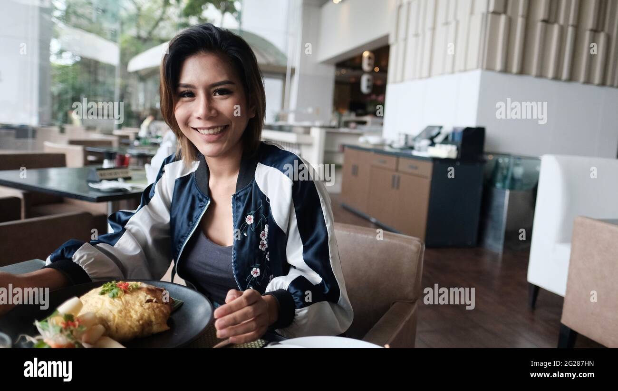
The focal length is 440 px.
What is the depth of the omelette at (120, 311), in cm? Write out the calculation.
Edges: (80, 310), (171, 313)
Physical span: about 14.0 cm
Span in pixels = sqrt((171 - 80)^2 + (313 - 310)^2) = 91 px
Depth = focal length * physical span / span in pixels = 440 * 14.0 / 91 = 67.7 cm
